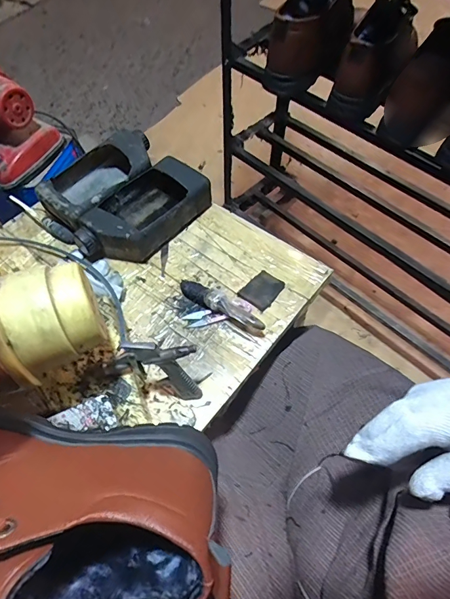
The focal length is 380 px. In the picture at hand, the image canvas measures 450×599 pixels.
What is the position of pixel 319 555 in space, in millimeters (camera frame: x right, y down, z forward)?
(105, 285, 418)

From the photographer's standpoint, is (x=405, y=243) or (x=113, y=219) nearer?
(x=113, y=219)

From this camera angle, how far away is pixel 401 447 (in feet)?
1.01

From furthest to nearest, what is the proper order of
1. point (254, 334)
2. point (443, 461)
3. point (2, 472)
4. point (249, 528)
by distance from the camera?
point (254, 334), point (249, 528), point (443, 461), point (2, 472)

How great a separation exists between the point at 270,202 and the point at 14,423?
1.09 m

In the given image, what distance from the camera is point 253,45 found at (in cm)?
83.5

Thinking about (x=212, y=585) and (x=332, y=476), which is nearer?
(x=212, y=585)

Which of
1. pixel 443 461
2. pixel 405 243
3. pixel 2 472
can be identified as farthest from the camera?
pixel 405 243

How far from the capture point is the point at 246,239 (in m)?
0.64

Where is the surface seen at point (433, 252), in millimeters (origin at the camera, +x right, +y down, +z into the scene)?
(651, -147, 1177)

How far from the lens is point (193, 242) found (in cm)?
63.8

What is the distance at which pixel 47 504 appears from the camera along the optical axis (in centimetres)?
22.0

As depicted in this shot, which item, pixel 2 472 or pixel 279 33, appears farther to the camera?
pixel 279 33

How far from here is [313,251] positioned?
1221 millimetres

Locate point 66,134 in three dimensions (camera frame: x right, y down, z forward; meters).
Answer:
(-0.424, -0.442, 1.009)

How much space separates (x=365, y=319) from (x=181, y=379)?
816 millimetres

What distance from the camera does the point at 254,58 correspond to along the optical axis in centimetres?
85.7

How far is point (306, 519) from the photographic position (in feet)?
1.45

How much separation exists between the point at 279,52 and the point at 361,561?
77.1 cm

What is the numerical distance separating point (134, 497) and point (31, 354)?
17.7cm

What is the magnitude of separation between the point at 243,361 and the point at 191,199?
0.29 meters

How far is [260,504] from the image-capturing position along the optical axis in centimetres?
49.4

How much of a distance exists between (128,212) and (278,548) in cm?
55.3
